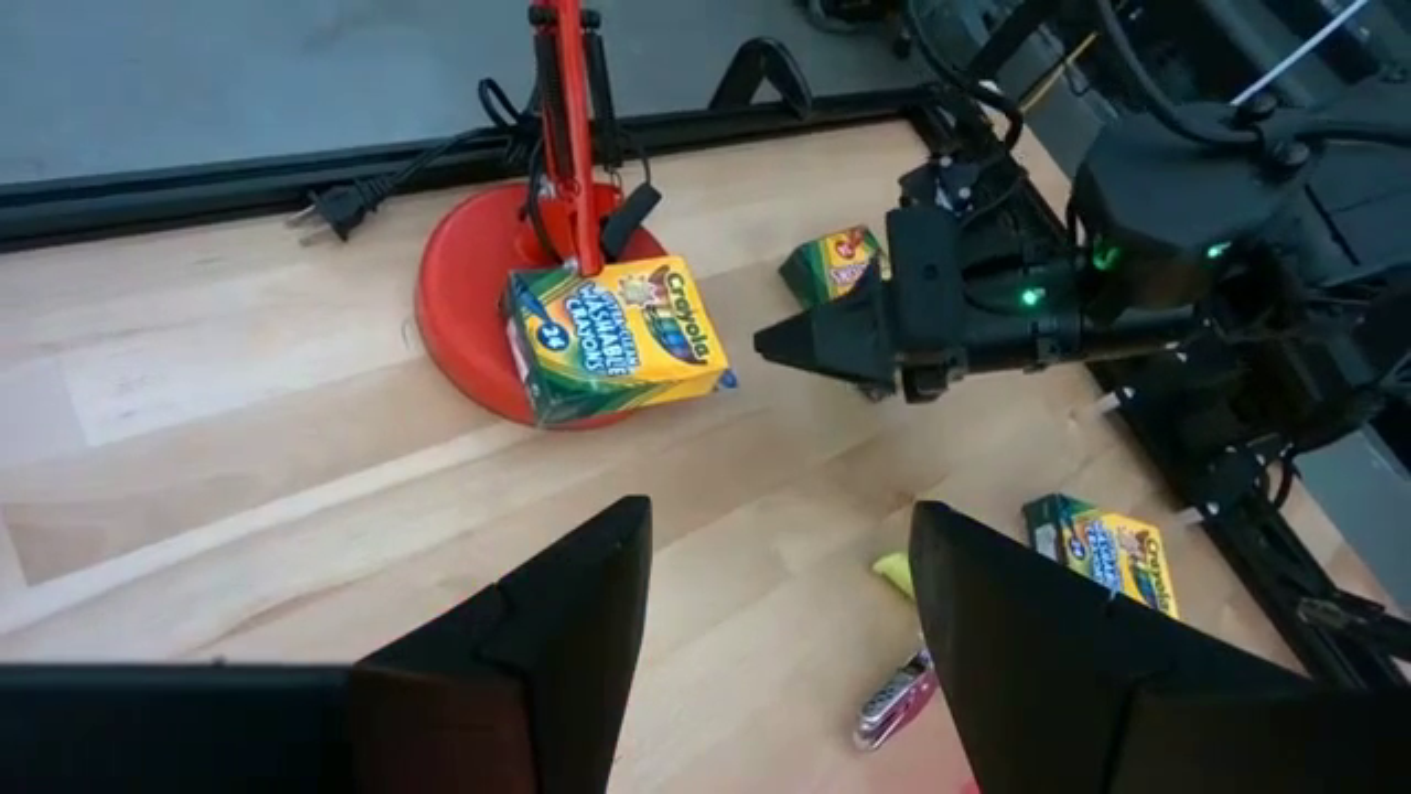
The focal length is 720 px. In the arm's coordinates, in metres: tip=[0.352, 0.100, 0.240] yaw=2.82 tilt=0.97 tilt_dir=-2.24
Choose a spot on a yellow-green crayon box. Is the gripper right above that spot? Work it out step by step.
Yellow-green crayon box: at (614, 342)
Where the gripper would land: (474, 720)
Offset right in the picture ≈ 0.029 m
Offset up in the picture ≈ 0.169 m
Picture right, in the arm's axes = (cos(yaw), sin(yaw)) = (cos(2.82), sin(2.82)) = (-0.949, 0.316)
Picture up, in the arm's axes = (-sin(yaw), cos(yaw)) = (-0.316, -0.949)
Move = offset right × picture right + offset up × picture up = 0.029 × (-0.949, 0.316) + 0.169 × (-0.316, -0.949) = (-0.081, -0.151) m
Target = tip + move = (0.352, 0.100) + (-0.081, -0.151) = (0.271, -0.051) m
Distance to move = √((-0.081)² + (-0.151)²) = 0.171 m
Lined up (within 0.02 m)? 0.171 ≥ 0.02, so no
